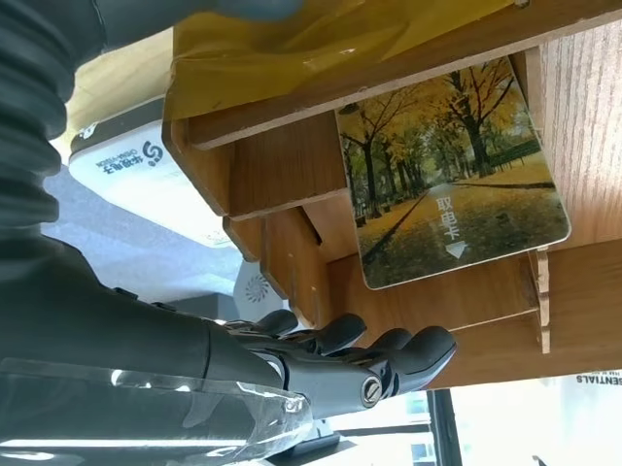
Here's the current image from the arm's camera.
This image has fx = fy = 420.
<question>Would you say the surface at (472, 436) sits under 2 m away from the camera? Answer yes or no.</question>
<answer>no</answer>
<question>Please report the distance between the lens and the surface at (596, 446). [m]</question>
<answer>0.65 m</answer>
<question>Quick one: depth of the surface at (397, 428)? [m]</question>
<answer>3.15 m</answer>
